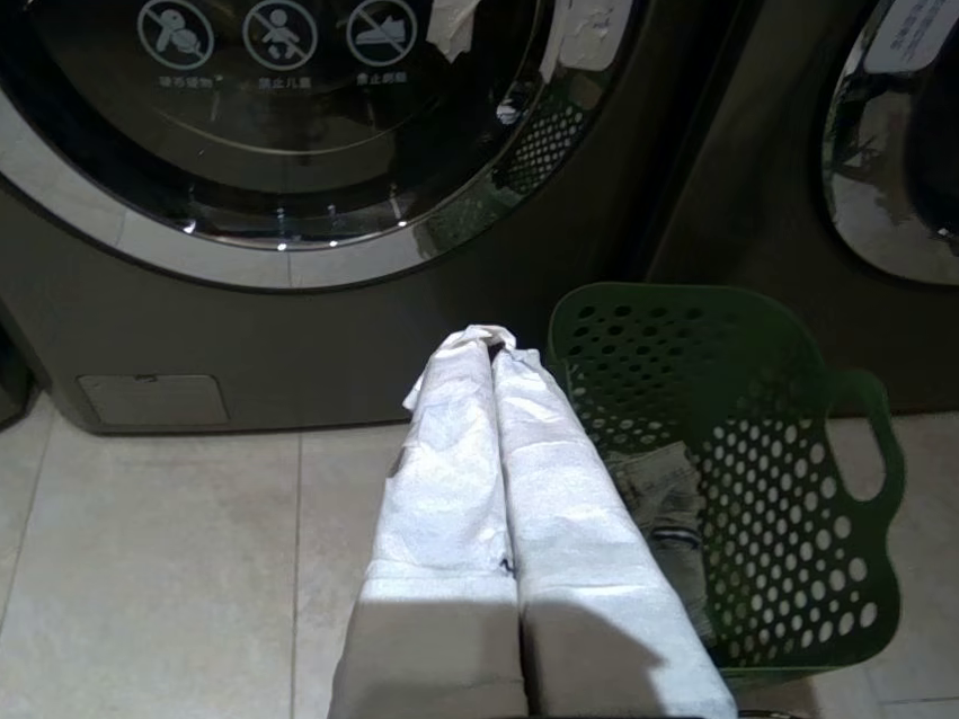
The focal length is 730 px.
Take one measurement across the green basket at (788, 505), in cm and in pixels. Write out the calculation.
Real size ≈ 38.0 cm
Edge pixels: (665, 285), (872, 654)
Apparent size = √((872 − 665)² + (654 − 285)²) = 423 px
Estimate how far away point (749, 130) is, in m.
0.630
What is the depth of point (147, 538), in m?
0.879
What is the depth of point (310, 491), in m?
0.925
